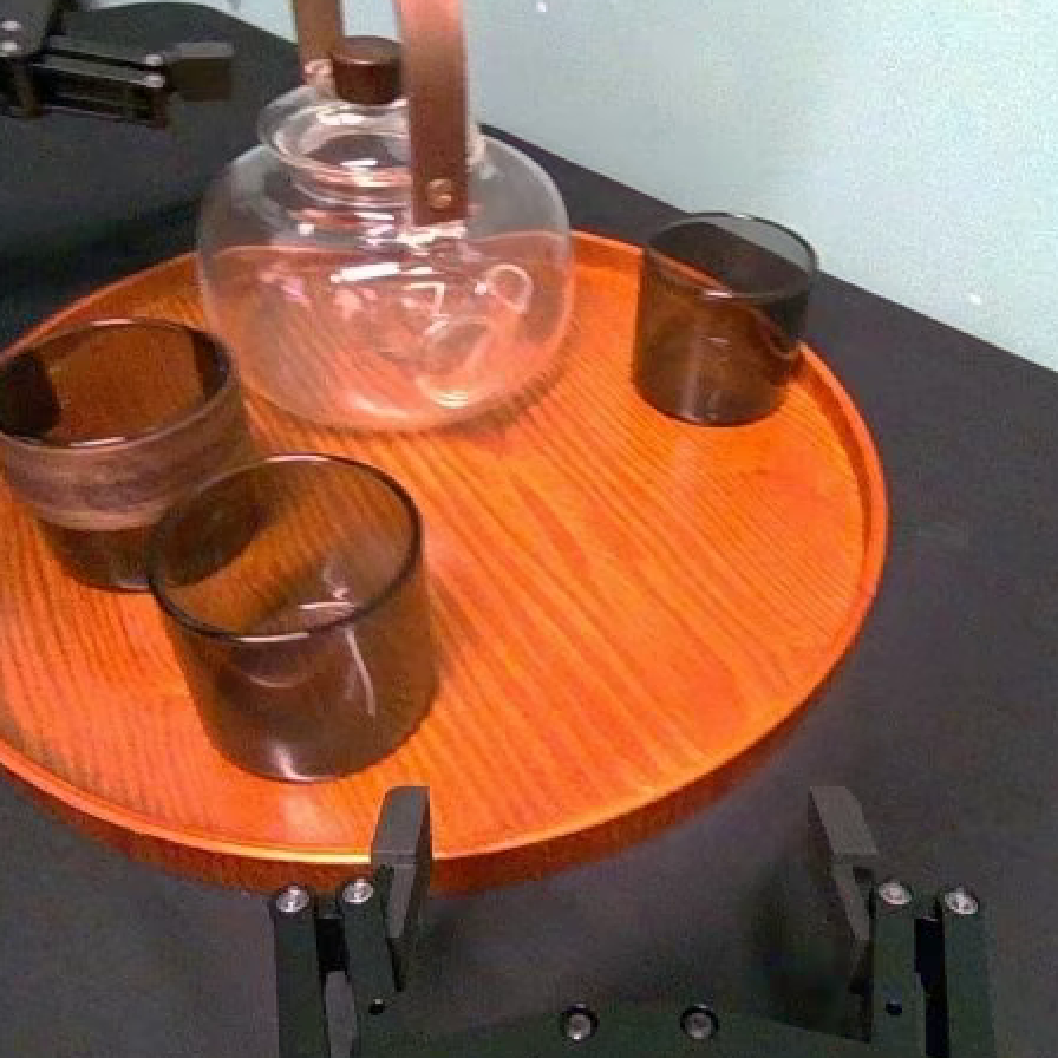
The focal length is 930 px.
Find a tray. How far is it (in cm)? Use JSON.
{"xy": [652, 582], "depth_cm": 30.3}
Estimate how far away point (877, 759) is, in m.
0.26
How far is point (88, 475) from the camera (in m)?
0.25
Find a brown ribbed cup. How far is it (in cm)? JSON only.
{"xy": [112, 416], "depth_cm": 31.0}
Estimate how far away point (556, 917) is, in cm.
22.5
